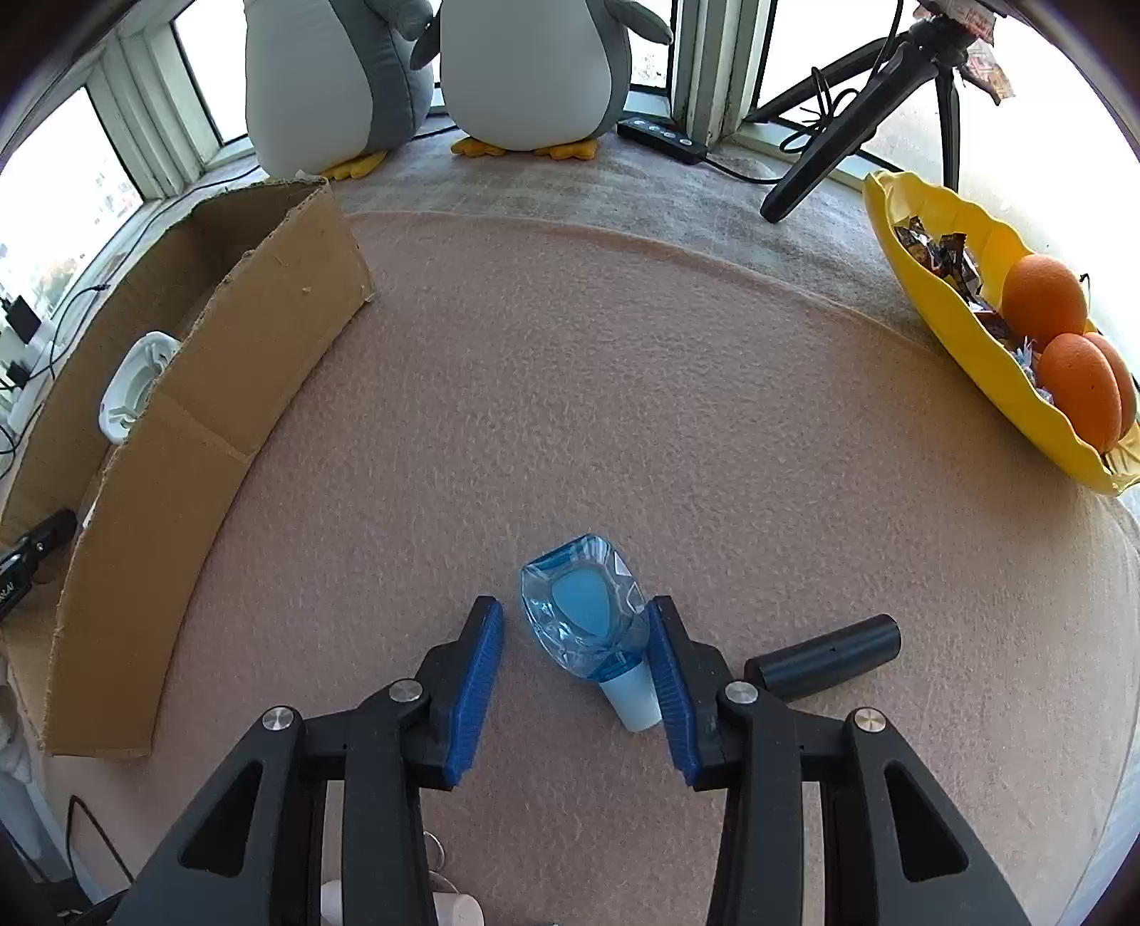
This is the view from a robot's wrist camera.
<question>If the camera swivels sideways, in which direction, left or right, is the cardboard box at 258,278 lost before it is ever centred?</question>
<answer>right</answer>
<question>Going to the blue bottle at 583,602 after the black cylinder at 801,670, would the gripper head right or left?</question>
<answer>left</answer>
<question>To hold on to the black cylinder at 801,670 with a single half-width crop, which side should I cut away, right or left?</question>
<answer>left</answer>
